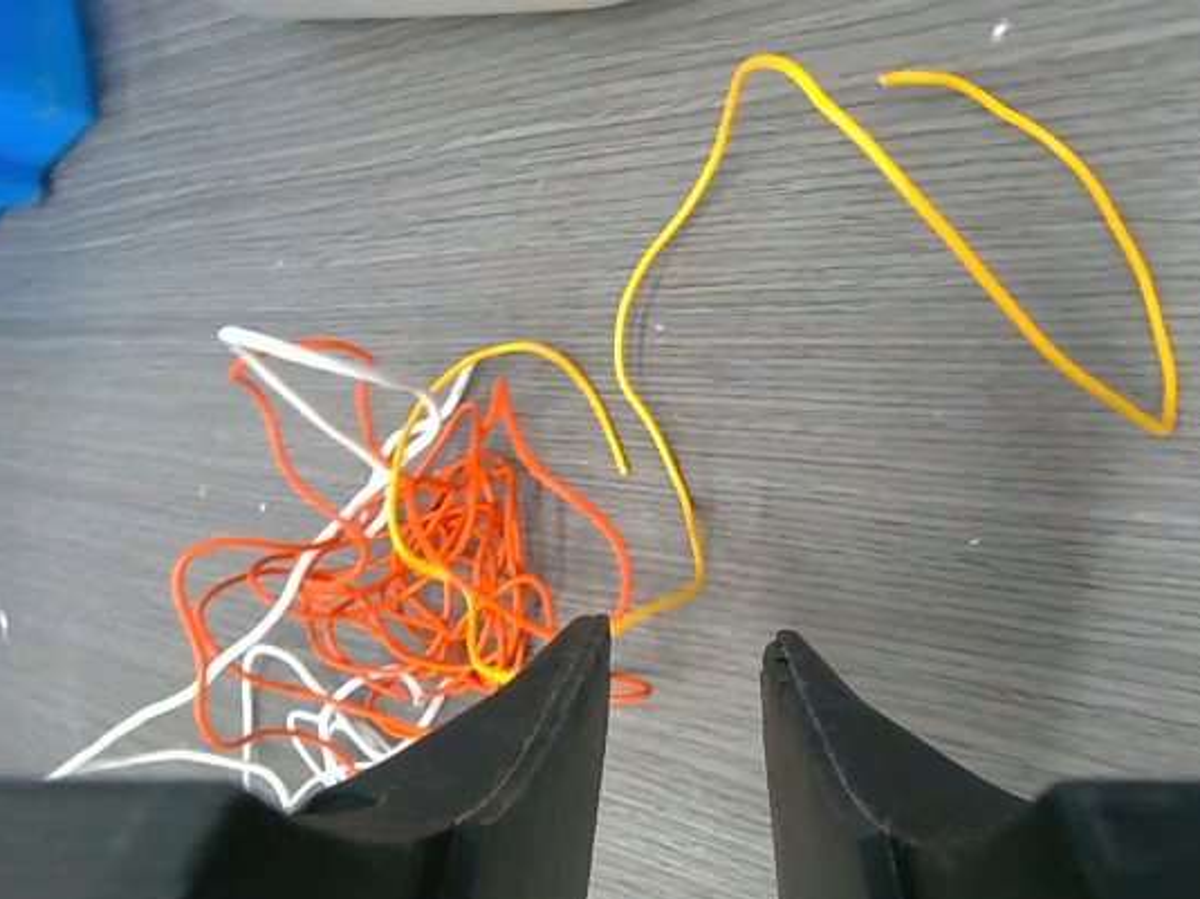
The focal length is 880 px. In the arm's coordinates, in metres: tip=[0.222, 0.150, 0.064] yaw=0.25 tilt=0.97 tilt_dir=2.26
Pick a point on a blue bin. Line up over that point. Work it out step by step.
Blue bin: at (34, 79)
Going straight down, the gripper lands at: (804, 615)
Gap right in the image ≈ -0.268 m
Gap up in the image ≈ 0.166 m
Image right, in the arm's axes = (cos(yaw), sin(yaw)) = (cos(0.25), sin(0.25)) = (0.969, 0.247)
Image up, in the arm's axes = (-sin(yaw), cos(yaw)) = (-0.247, 0.969)
Move = gap right × image right + gap up × image up = -0.268 × (0.969, 0.247) + 0.166 × (-0.247, 0.969) = (-0.301, 0.095) m
Goal = tip + move = (0.222, 0.150) + (-0.301, 0.095) = (-0.079, 0.245) m
Distance to move = √((-0.301)² + 0.095²) = 0.316 m
Lined up before the move (within 0.02 m)? 0.316 ≥ 0.02, so no
